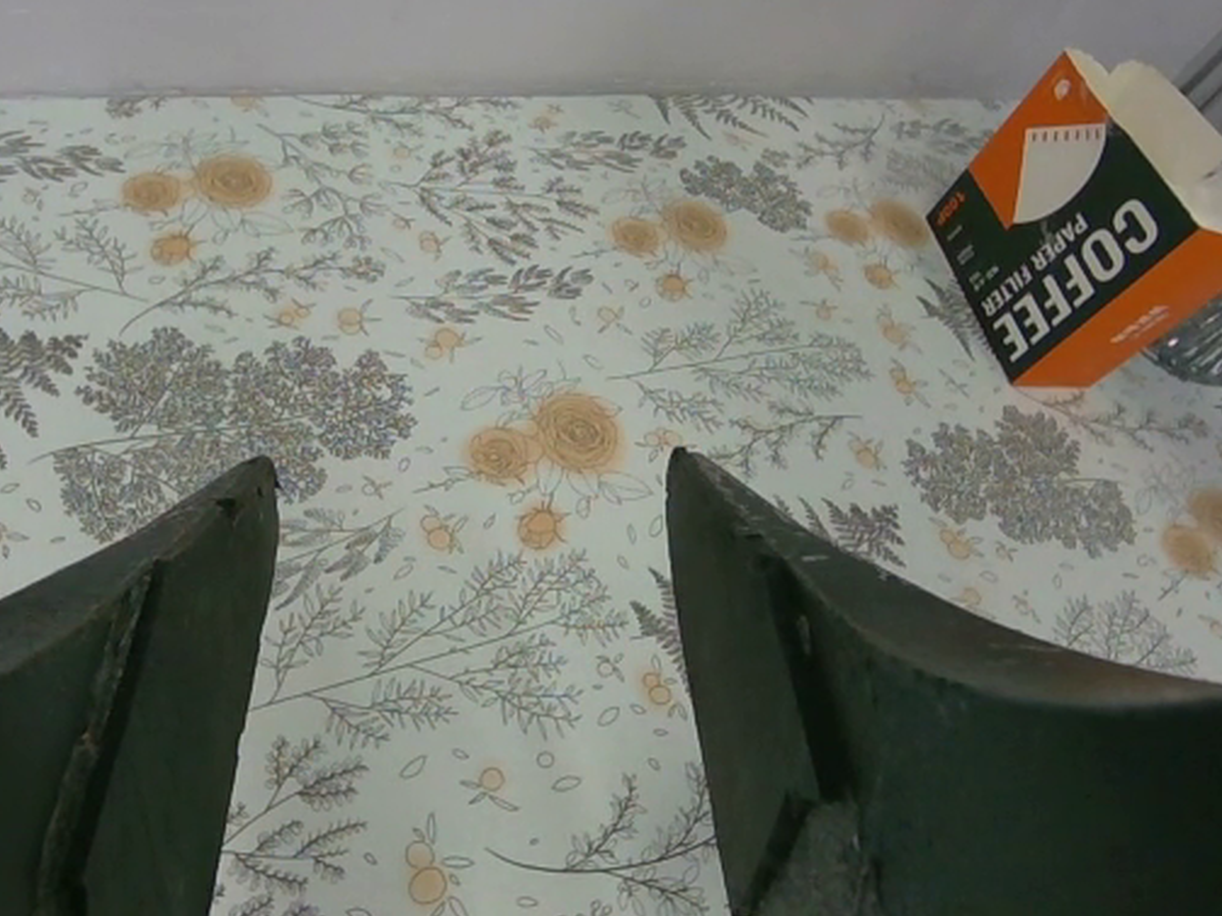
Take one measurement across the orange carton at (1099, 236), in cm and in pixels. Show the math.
Physical span ≈ 14.4 cm
Edge pixels: (1008, 117), (1171, 329)
Span in pixels = sqrt((1171 - 1008)^2 + (329 - 117)^2) = 267 px
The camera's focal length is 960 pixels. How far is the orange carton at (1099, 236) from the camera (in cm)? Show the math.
Depth = focal length * physical span / span in pixels = 960 * 14.4 / 267 = 51.8 cm
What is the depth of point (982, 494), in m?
0.484
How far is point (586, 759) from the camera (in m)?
0.362
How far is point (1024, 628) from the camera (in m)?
0.442
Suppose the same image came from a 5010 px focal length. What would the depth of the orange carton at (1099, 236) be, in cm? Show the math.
Depth = focal length * physical span / span in pixels = 5010 * 14.4 / 267 = 270.2 cm
